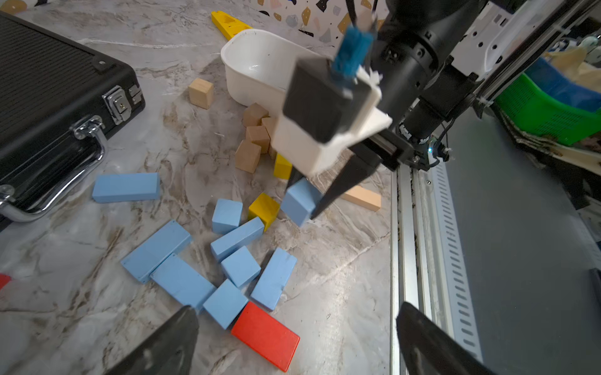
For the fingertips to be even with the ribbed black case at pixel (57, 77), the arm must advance 20.6 centimetres.
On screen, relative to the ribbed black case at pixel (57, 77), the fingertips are lower.
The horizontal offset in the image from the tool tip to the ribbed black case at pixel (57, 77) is 26.9 centimetres to the left.
